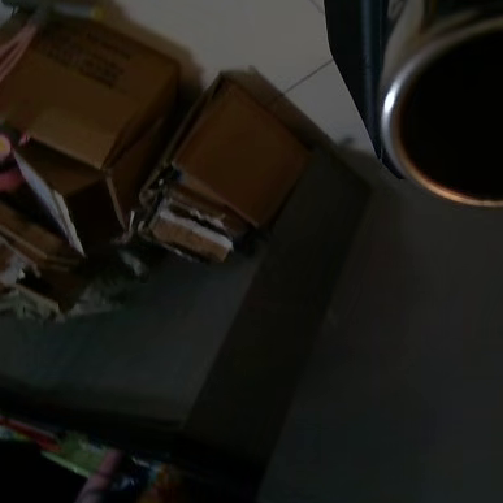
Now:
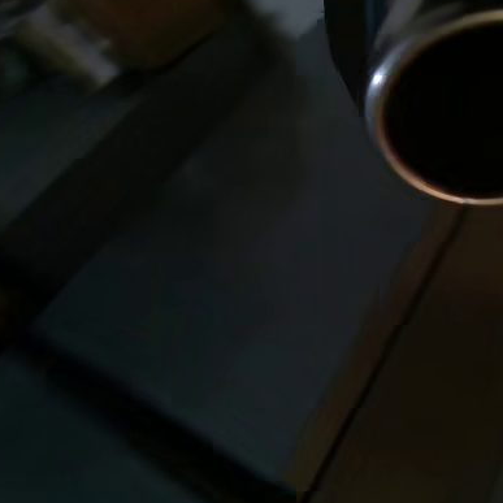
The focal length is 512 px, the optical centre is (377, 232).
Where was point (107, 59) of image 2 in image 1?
[221, 234]
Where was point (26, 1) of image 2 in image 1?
[145, 209]
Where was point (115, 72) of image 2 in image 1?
[230, 242]
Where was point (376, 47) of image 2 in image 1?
on the gripper
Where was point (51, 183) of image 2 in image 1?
[212, 362]
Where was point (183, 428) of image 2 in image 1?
out of view
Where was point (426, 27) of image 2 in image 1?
on the gripper
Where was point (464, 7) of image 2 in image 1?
on the gripper
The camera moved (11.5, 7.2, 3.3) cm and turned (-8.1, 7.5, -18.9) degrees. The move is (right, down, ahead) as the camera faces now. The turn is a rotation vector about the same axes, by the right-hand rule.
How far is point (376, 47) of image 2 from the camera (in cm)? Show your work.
Same point in image 1: it moves with the camera, so can't triangulate
Estimated depth ≈ 8.5 cm
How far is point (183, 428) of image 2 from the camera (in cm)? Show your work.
Same point in image 1: out of view, so can't triangulate
Estimated depth ≈ 52.4 cm
